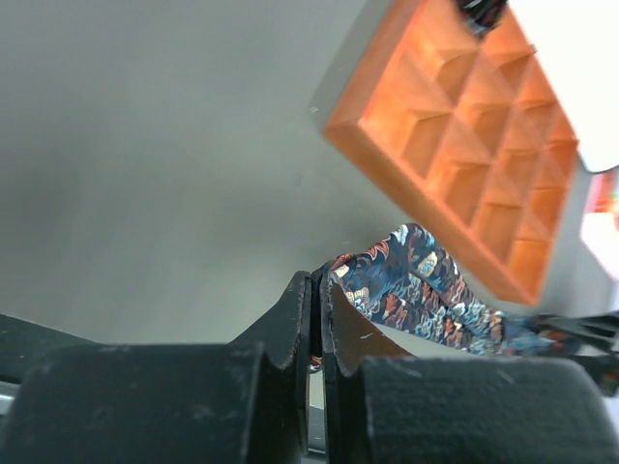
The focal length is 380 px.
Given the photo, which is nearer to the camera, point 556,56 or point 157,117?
point 157,117

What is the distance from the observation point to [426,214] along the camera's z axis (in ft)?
1.209

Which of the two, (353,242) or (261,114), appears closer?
(261,114)

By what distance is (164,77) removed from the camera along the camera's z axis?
0.818ft

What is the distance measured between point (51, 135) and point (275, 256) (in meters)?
0.166

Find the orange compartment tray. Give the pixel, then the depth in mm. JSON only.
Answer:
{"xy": [503, 213], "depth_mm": 455}

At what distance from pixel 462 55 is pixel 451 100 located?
0.063 m

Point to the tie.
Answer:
(426,290)

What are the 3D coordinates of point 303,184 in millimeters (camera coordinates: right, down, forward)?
(-9, -40, 315)

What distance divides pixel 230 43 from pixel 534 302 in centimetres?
43.8

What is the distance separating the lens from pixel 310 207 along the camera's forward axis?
12.60 inches

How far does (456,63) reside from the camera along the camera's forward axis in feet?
1.280

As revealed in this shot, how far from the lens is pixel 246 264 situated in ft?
0.940

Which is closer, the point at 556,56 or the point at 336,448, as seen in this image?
the point at 336,448

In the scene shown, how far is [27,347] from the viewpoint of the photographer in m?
0.213

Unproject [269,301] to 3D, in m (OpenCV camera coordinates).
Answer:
(-0.036, 0.054, 0.299)

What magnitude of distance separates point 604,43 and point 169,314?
0.603 m

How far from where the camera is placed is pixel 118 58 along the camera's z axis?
0.233 m

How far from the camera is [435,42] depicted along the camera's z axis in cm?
38.4
